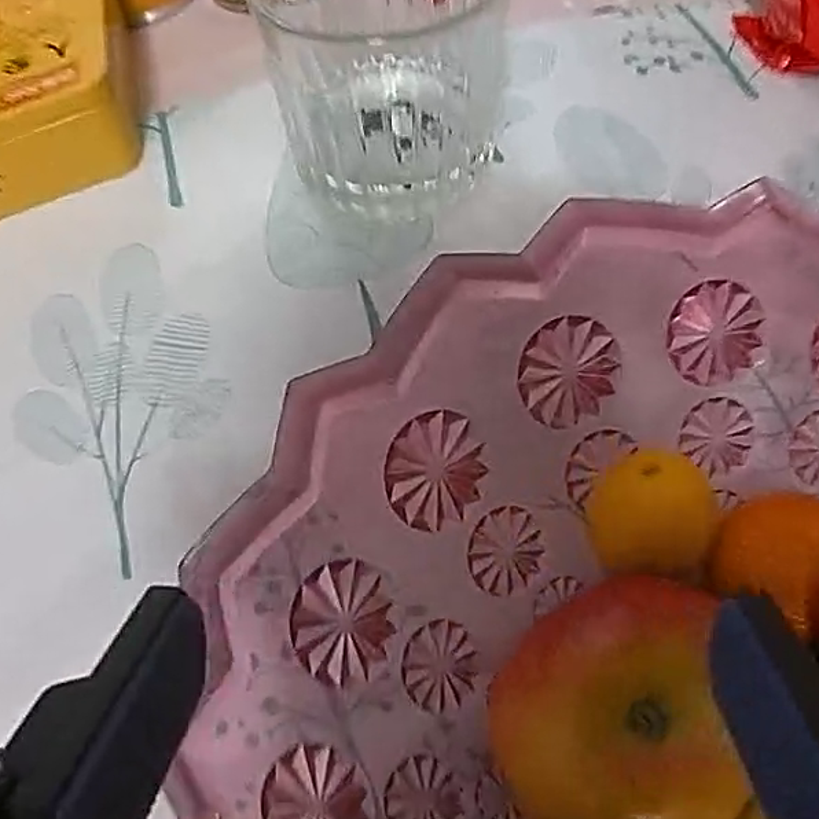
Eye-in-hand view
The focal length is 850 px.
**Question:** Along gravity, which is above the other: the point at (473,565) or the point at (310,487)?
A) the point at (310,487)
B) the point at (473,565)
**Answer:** A

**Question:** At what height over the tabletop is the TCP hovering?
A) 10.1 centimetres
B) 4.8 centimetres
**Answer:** A

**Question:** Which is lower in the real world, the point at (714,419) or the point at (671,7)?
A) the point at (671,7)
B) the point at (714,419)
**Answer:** A

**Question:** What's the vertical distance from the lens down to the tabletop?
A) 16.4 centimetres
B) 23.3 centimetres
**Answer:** B

